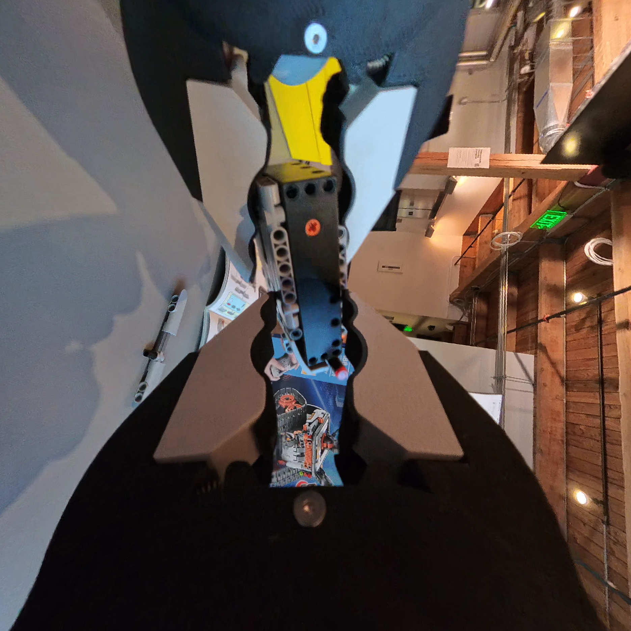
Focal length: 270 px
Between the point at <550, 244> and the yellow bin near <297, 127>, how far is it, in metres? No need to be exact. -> About 5.1 metres
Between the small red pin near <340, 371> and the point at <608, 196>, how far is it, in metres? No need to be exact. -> About 4.7 metres
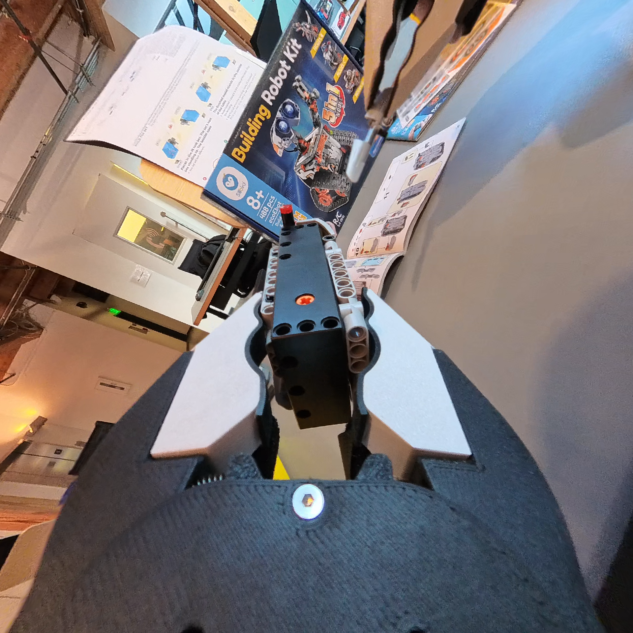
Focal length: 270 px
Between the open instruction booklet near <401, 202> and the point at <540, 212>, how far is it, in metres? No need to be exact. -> About 0.2 metres
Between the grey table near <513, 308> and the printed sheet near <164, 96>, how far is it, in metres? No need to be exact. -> About 0.7 metres
